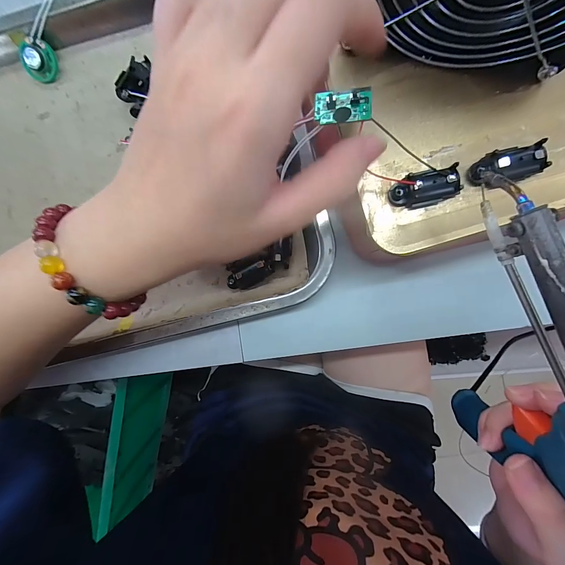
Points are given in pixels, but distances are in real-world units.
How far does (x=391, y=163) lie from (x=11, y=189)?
29.6 cm

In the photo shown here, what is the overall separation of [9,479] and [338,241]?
9.88 inches

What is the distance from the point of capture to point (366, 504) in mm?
231

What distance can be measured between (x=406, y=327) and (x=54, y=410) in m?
0.81

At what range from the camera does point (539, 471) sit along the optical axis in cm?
15.1

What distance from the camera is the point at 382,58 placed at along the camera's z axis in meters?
0.17

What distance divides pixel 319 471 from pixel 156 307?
0.656 feet

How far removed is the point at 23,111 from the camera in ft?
0.81

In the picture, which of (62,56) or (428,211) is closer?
(428,211)

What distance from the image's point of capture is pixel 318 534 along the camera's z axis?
19.3 cm

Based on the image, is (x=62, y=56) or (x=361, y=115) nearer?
(x=361, y=115)

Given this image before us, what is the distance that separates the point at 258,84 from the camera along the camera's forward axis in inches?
3.68

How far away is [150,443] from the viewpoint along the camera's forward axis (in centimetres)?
67.8

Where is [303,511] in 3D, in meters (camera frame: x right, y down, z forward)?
(0.015, 0.160, 0.209)

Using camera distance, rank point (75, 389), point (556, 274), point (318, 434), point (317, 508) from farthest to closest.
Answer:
point (75, 389), point (318, 434), point (317, 508), point (556, 274)

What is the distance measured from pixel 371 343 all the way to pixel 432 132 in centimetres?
15.0

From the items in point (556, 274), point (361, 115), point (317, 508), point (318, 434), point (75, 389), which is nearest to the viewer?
point (556, 274)

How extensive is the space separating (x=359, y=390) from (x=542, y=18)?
378 millimetres

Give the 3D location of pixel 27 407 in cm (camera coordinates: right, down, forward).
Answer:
(-64.4, 31.6, 77.0)

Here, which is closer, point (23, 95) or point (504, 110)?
point (504, 110)

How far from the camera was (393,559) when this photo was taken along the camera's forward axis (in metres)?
0.18

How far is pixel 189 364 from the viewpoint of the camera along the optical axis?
24.5cm

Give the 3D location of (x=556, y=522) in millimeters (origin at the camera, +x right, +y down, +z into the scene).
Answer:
(131, 115, 141)
